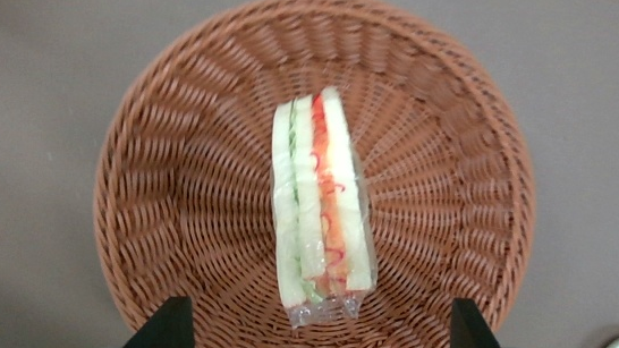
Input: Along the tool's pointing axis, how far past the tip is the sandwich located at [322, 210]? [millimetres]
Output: Approximately 74 millimetres.
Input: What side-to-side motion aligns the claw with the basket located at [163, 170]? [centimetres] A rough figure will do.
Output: Left 13 centimetres.
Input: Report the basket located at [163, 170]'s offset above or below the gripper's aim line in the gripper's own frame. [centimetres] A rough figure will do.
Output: Up 2 centimetres.
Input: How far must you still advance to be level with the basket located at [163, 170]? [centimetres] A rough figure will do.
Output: Approximately 16 centimetres.
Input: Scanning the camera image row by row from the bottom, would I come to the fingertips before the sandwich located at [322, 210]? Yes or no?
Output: Yes.
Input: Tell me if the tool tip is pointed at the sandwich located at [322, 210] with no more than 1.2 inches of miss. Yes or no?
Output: Yes.
